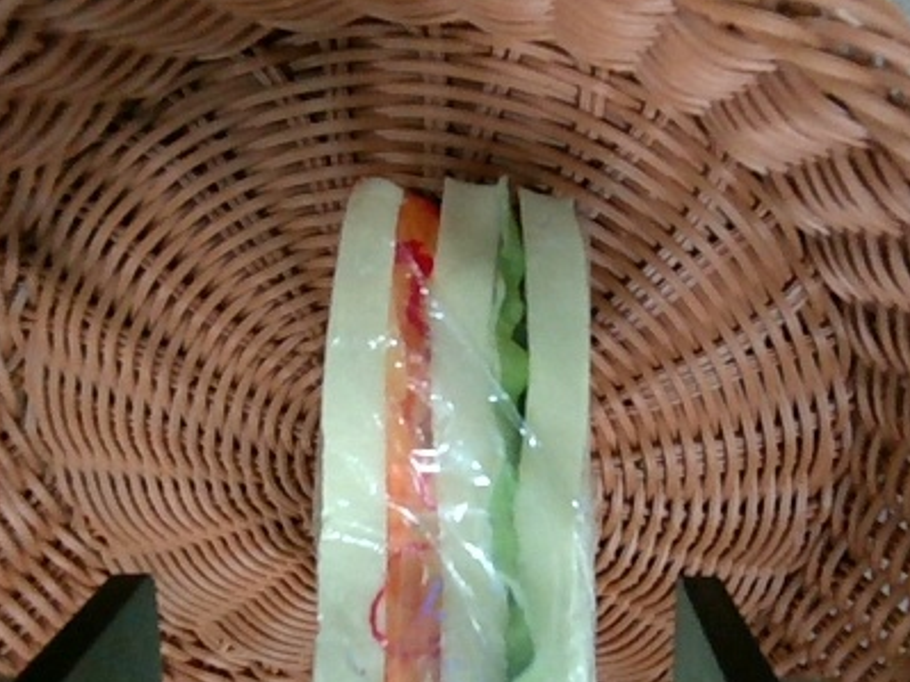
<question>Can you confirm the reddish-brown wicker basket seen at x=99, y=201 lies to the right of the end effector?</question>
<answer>No.</answer>
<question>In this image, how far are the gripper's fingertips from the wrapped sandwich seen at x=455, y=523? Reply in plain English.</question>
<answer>About 1.5 cm straight-line.</answer>
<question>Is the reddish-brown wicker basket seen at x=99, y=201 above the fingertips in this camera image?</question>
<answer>Yes.</answer>
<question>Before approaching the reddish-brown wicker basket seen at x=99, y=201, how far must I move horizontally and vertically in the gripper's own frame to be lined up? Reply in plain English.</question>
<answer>Go 7.9 cm left and 6.9 cm up.</answer>
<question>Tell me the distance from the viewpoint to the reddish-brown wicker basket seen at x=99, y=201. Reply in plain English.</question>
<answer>Somewhere near 20.6 cm.</answer>
